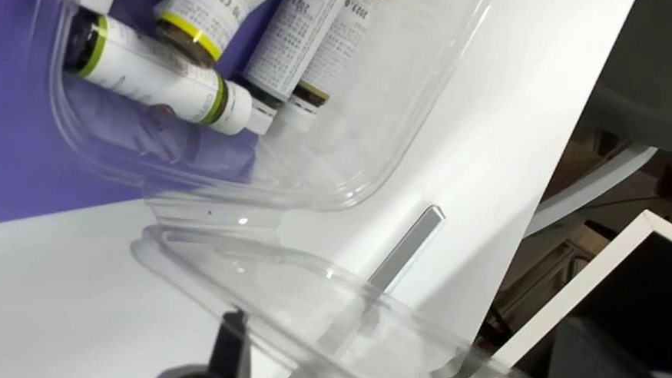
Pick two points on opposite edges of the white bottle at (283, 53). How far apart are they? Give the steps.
Real size: about 2.5 cm
Endpoints: (260, 40), (306, 67)
Size in the image = sqrt((306 - 260)^2 + (67 - 40)^2) = 53 px
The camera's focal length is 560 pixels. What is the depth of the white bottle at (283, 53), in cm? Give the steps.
Depth = focal length * real size / size in the image = 560 * 2.5 / 53 = 26.4 cm
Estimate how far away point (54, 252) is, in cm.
27.2
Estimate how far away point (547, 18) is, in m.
0.393
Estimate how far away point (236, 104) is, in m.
0.249
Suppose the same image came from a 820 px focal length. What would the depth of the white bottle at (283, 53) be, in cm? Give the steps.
Depth = focal length * real size / size in the image = 820 * 2.5 / 53 = 38.7 cm
